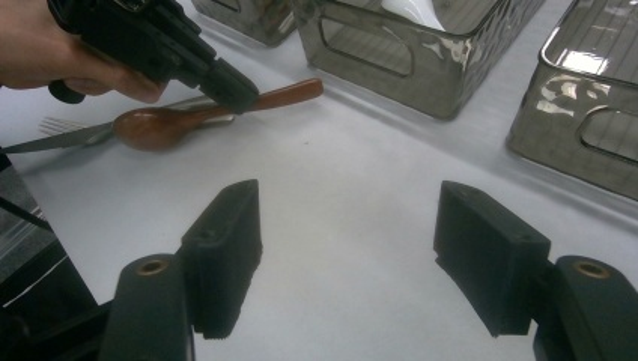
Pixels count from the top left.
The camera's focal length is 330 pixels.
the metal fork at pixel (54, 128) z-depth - 0.326 metres
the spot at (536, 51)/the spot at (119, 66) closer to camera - The spot at (119, 66)
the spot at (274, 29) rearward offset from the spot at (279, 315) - 0.126 metres
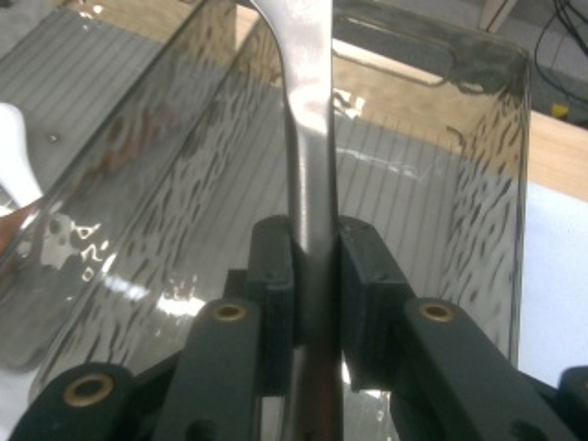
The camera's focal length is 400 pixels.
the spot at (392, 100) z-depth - 0.292 metres
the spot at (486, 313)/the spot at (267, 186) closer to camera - The spot at (486, 313)
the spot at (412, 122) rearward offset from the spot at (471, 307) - 0.097 metres
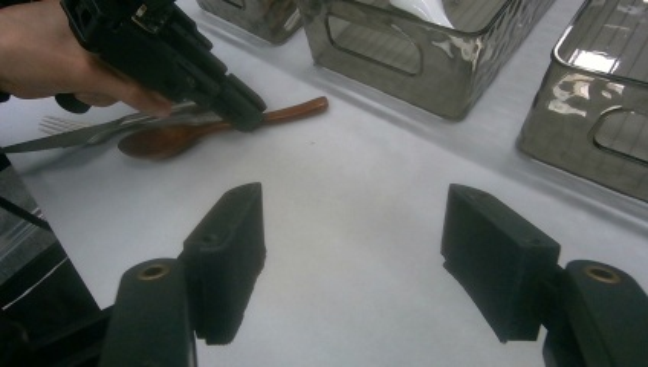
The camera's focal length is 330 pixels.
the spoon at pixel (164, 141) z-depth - 0.279 metres
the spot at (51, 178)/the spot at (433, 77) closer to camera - The spot at (433, 77)
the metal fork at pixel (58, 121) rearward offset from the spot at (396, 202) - 0.106 metres
